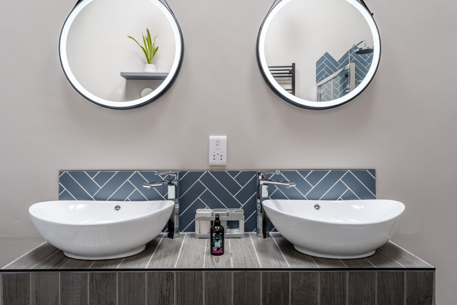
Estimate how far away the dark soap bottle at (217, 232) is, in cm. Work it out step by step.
Edges: (217, 213), (217, 255)
Physical size ≈ 15.4 cm
Size in pixels = 255 - 213 = 42 px
Focal length ≈ 260 px
Depth = focal length * physical size / size in pixels = 260 * 15.4 / 42 = 95.3 cm
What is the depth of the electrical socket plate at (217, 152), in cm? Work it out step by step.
Edges: (217, 135), (217, 165)
Physical size ≈ 14.1 cm
Size in pixels = 165 - 135 = 30 px
Depth = focal length * physical size / size in pixels = 260 * 14.1 / 30 = 122.2 cm
